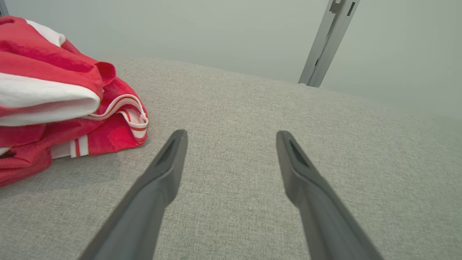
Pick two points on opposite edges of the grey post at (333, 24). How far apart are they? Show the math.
Actual size ≈ 7.8 cm
Edge pixels: (321, 19), (346, 30)
Apparent size = sqrt((346 - 321)^2 + (30 - 19)^2) = 27 px
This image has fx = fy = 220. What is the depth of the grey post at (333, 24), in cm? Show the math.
Depth = focal length * actual size / apparent size = 220 * 7.8 / 27 = 63.6 cm
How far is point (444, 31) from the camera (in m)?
0.573
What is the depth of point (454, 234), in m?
0.206
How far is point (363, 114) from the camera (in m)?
0.357
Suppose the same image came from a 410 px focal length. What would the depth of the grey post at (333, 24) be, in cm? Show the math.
Depth = focal length * actual size / apparent size = 410 * 7.8 / 27 = 118.4 cm
